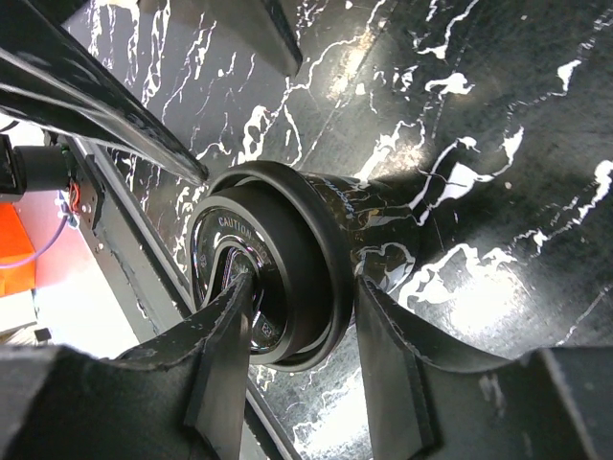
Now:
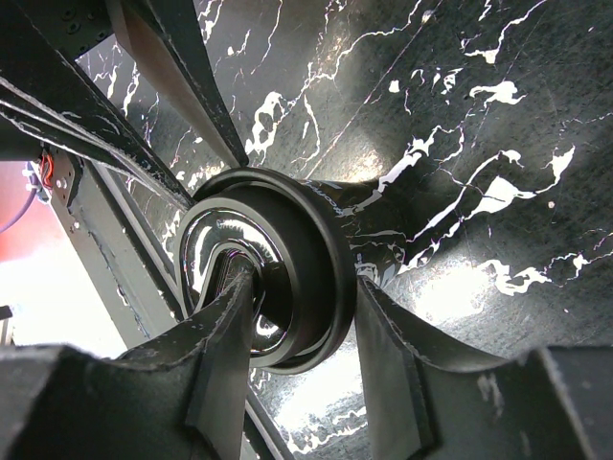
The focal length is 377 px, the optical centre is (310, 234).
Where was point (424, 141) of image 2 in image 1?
[390, 136]
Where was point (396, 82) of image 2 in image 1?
[361, 85]
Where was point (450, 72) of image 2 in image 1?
[407, 70]
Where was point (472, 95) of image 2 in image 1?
[428, 89]
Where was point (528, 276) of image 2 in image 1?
[495, 257]
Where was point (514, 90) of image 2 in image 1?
[464, 81]
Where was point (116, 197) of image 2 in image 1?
[133, 217]
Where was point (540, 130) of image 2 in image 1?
[491, 116]
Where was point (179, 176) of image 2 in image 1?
[185, 192]
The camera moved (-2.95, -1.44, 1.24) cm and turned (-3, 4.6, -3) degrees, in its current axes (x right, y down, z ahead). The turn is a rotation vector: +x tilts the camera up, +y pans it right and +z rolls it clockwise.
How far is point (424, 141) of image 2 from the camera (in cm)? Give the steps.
In image 1: (390, 136)
Lens distortion: small
Without the rotation = (390, 136) rotated by (3, -4.6, 3) degrees = (365, 120)
Disparity in x = 365 − 424 = -59 px
Pixels from centre = 365 − 310 = 55 px
Depth = (focal length × move right − pixels from centre × move ahead) ÷ disparity = (377 × (-2.95) − 55 × 1.24) ÷ (-59) = (-1112.15 − 68.2) ÷ (-59) = -1180.35 ÷ (-59) = 20.0 cm
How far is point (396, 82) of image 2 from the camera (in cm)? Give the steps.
In image 1: (361, 85)
Lens distortion: small
Without the rotation = (361, 85) rotated by (3, -4.6, 3) degrees = (340, 65)
Disparity in x = 340 − 396 = -56 px
Pixels from centre = 340 − 310 = 30 px
Depth = (focal length × move right − pixels from centre × move ahead) ÷ disparity = (377 × (-2.95) − 30 × 1.24) ÷ (-56) = (-1112.15 − 37.2) ÷ (-56) = -1149.35 ÷ (-56) = 20.5 cm
